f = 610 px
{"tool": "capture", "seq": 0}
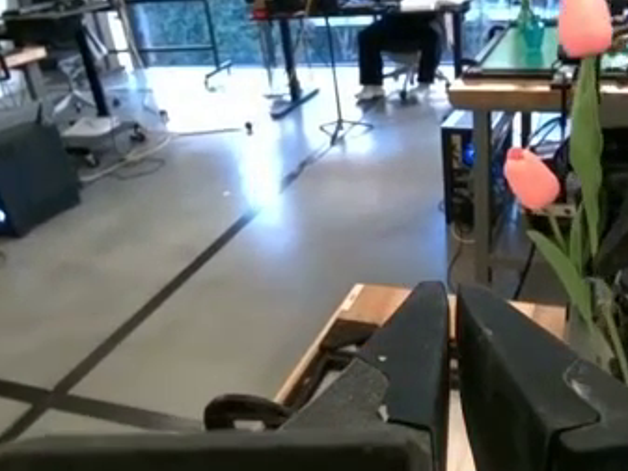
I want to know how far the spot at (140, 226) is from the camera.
10.6 feet
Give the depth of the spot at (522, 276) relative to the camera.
7.2 feet
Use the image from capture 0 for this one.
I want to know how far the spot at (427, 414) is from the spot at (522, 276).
7.5 feet
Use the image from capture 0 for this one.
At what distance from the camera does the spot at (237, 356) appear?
7.1 feet
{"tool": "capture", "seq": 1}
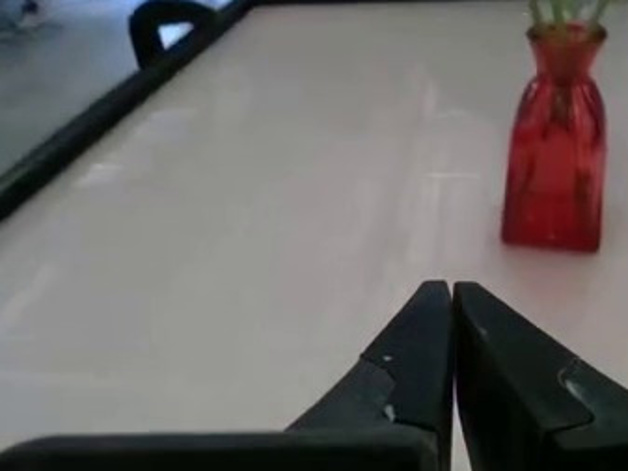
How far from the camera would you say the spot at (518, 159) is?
1.0 feet
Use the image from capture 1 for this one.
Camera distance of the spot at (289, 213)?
1.2 feet
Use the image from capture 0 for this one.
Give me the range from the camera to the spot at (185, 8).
17.7 feet
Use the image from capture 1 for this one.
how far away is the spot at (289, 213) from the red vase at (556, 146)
0.6 feet
